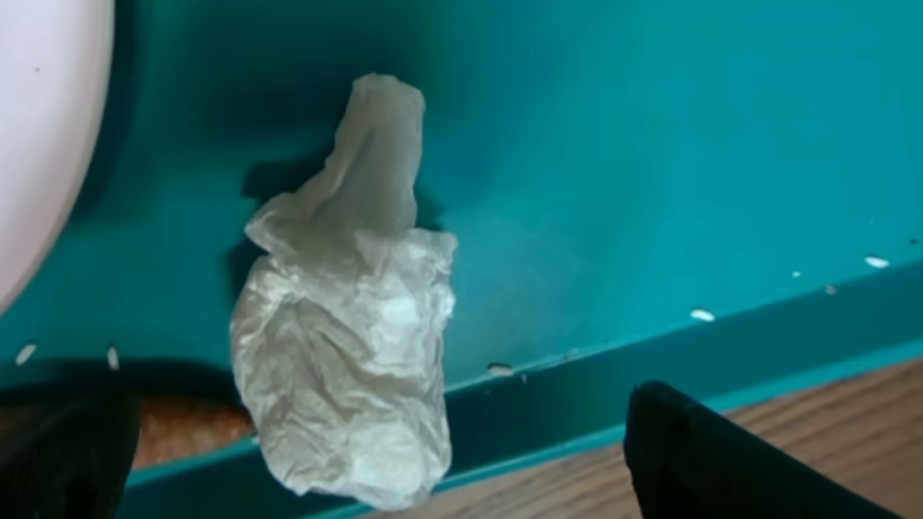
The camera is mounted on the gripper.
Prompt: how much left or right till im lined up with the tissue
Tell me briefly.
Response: It comes to 0.7 cm left.

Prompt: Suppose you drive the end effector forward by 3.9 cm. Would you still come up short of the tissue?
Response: No

